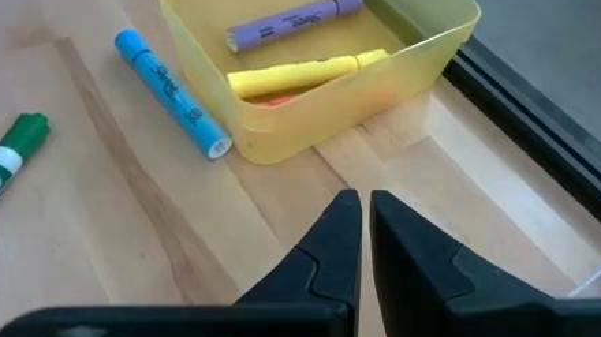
Is the separation between point (53,10) and the camera under 60 cm?
Yep
Point (530,70) and point (41,119): which is further from the camera? Tell me briefly.
Point (530,70), by depth.
In this picture, how far from the camera is point (58,168)? Tell me briefly.
Its depth is about 27 cm.
Which one's further back, point (343,60) or point (385,71)? Tell me briefly.
Farther: point (343,60)
depth from camera for point (247,288)
Tell me briefly.
It's roughly 24 cm from the lens.
Measure point (41,119) to point (343,60), straight line. Tell me briefly.
About 19 cm apart.
how far away is point (53,10) from point (385,71)
Tell me briefly.
The distance is about 26 cm.
